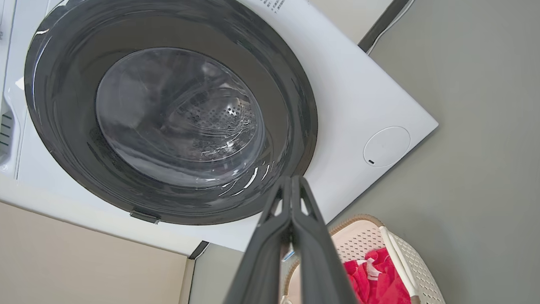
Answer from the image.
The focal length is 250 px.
From the camera, the point at [343, 209] is more distant than the point at [316, 145] by 13.5 cm.
When the point at [161, 55] and the point at [367, 179] are compared by camera distance, the farther is the point at [367, 179].
The z-distance from the camera to the point at [369, 105] is 49.4 cm.
Looking through the camera, the point at [168, 301] is about 143.6 cm away.
The z-distance from the camera to the point at [146, 74] is 45.4 cm.
In the real scene, the point at [316, 145] and the point at [161, 55] are separated by 33.2 cm, point to point.
